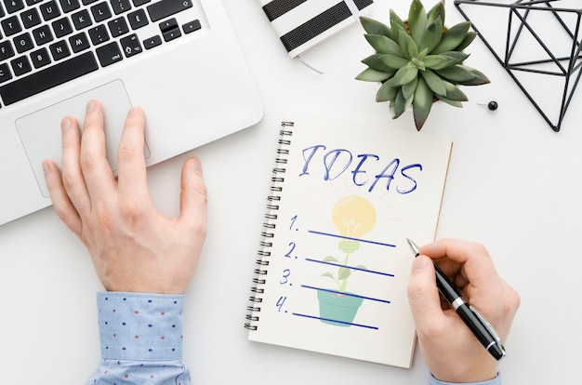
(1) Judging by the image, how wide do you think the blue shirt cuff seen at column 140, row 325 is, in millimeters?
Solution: about 74 mm
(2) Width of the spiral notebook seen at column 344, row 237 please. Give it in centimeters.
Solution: about 13.9 cm
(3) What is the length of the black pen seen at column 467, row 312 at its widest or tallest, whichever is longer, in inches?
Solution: about 5.0 in
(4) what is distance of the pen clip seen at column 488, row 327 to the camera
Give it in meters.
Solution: about 0.761 m
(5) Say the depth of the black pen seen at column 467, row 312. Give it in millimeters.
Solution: about 768 mm
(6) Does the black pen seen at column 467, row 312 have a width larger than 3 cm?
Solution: no
